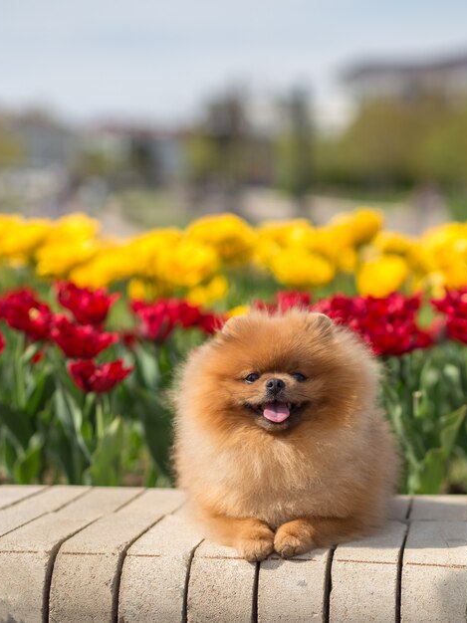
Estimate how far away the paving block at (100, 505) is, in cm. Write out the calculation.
Edge pixels: (66, 517), (137, 487)
True size ≈ 27.5 cm
Size in the image = √((137 - 66)² + (517 - 487)²) = 77 px
Focal length ≈ 970 px
Depth = focal length × true size / size in the image = 970 × 27.5 / 77 = 346.4 cm
